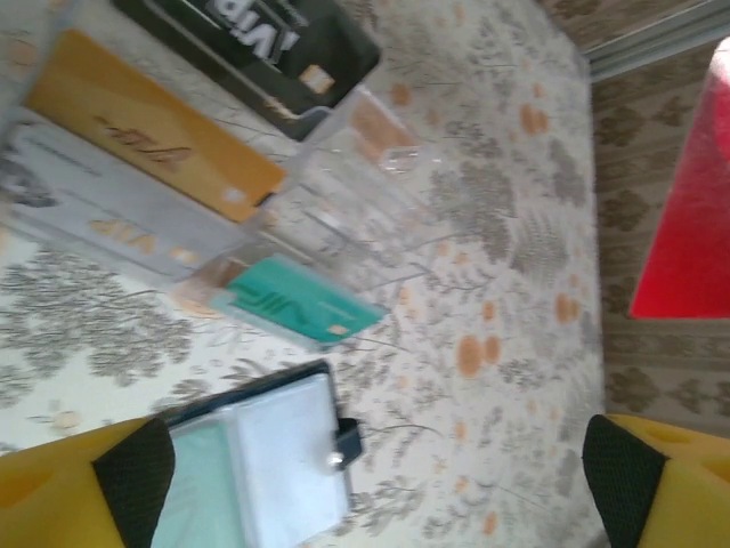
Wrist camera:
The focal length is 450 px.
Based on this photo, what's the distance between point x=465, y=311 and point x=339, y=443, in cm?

About 18.9 cm.

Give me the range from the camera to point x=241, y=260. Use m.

Around 0.210 m.

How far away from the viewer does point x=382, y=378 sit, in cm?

Point x=382, y=378 sits about 33.4 cm away.

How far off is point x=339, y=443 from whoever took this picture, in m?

0.278 m or so.

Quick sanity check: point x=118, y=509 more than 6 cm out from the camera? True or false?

true

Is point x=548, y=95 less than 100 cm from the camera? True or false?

true

